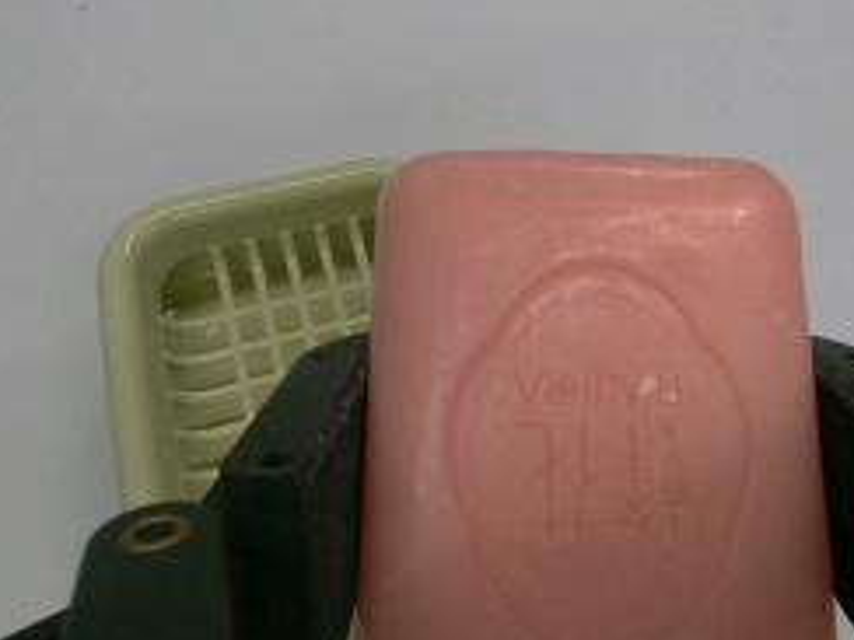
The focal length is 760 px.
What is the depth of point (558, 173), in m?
0.086
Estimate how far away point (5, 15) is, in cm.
24.0
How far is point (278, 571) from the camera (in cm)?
6.9
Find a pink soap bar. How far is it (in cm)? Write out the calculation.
Location: (596, 603)
Edge pixels: (369, 459), (817, 459)
Apparent span = 817 - 369 = 448 px
True span ≈ 4.8 cm
Depth = focal length * true span / apparent span = 760 * 4.8 / 448 = 8.1 cm
